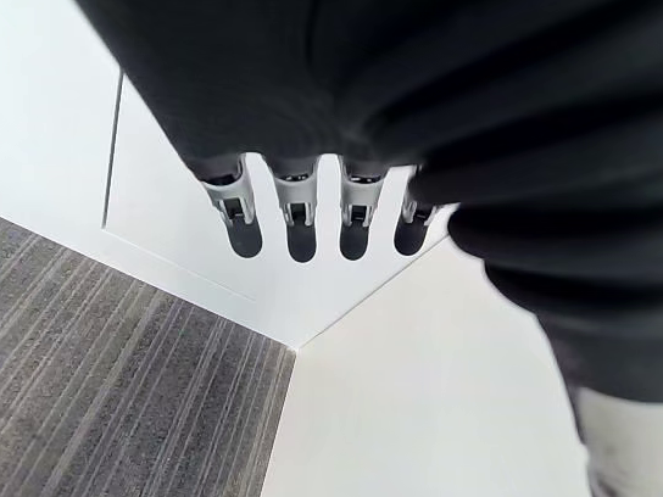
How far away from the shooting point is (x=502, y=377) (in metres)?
0.303

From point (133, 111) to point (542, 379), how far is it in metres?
0.483

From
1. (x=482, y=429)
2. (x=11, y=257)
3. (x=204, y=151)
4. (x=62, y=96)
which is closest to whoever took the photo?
(x=204, y=151)

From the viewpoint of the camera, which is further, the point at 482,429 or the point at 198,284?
the point at 198,284

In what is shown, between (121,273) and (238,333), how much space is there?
8.49 inches

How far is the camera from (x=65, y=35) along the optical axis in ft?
1.277

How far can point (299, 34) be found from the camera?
0.178ft

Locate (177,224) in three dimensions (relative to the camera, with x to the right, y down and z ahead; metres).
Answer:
(-0.219, -0.033, 0.535)

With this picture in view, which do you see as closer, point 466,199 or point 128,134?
point 466,199

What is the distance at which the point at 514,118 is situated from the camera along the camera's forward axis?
2.05 inches

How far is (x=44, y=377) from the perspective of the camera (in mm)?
502

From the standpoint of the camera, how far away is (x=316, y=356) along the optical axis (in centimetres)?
62.9

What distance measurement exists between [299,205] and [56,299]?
566 millimetres

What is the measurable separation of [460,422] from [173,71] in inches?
13.75

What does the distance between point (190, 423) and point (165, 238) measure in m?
0.282

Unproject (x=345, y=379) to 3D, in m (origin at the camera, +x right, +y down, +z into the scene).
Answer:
(0.020, 0.189, 0.525)

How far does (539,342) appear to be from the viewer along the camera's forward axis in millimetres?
287

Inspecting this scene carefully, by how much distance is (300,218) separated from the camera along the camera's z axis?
0.548 ft

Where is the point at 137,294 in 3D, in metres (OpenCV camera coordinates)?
(-0.320, 0.076, 0.618)

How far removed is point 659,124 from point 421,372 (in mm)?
392

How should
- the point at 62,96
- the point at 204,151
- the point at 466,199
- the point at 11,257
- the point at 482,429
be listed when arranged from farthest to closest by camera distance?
the point at 11,257 > the point at 62,96 > the point at 482,429 > the point at 204,151 > the point at 466,199

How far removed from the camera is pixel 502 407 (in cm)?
29.0

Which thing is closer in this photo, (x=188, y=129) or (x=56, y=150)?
(x=188, y=129)
